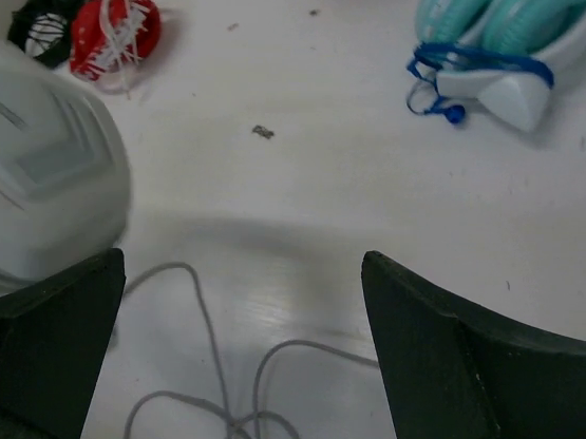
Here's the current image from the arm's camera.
Question: Of two statements, 'the headphones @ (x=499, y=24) is left of the centre' and 'the headphones is right of the centre', which is false, the second or the first?
Answer: the first

Question: In a per-half count of items, which half's total, left or right, does the headphones not add to?
Answer: left

